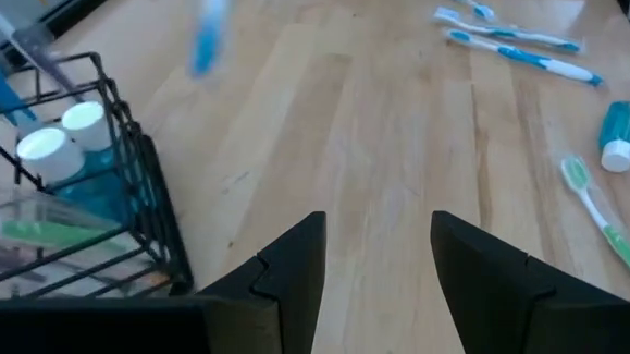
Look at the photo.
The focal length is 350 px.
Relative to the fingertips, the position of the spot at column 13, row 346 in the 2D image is lower.
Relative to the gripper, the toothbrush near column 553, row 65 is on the right.
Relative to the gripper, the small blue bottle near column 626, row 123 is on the right.
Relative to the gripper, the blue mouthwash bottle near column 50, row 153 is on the left.
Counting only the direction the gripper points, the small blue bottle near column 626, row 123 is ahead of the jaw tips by 9.1 inches.
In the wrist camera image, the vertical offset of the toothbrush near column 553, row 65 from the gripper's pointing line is 0.8 inches up.
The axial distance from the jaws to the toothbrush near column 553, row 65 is 13.0 inches.
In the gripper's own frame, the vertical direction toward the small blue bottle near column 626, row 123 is down.
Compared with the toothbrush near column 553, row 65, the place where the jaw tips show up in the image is lower.
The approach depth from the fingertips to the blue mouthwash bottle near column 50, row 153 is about 2.9 inches.
